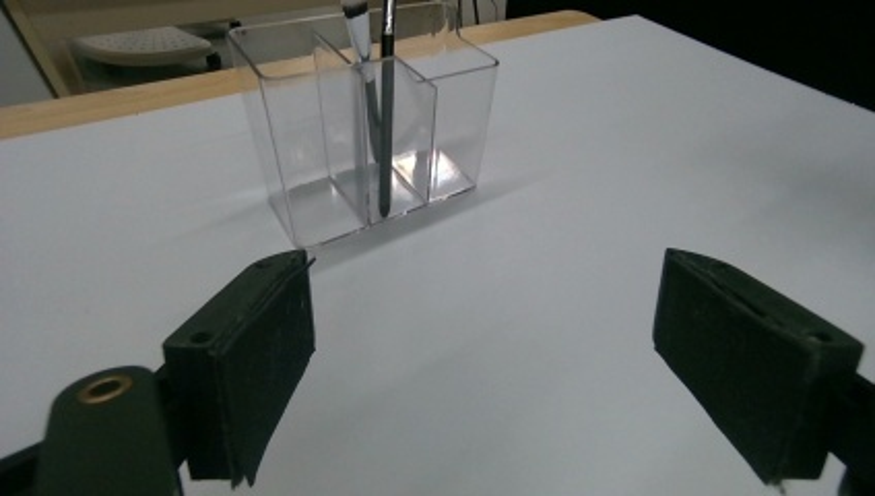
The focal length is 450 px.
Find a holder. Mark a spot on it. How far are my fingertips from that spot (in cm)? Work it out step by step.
Where the fingertips would meet: at (476, 277), depth ≈ 11.4 cm
Holder: at (310, 87), depth ≈ 19.2 cm
Ahead = object depth − fingertip depth = 19.2 − 11.4 = 7.8 cm
Right of the fingertips ≈ -6.5 cm
Down from the fingertips ≈ -7.6 cm
Total distance = √(ahead² + right² + down²) = √(7.8² + (-6.5)² + (-7.6)²) = 12.7 cm
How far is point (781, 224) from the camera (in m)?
0.302
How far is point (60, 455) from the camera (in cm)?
5.0
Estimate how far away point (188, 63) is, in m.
1.677
